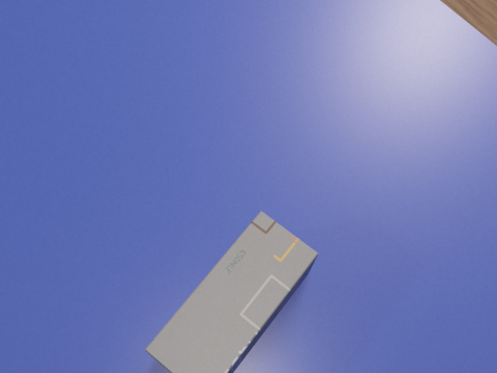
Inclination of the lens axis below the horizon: 67 degrees
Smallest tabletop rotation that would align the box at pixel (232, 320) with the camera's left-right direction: 52 degrees
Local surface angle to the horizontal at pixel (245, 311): 0 degrees
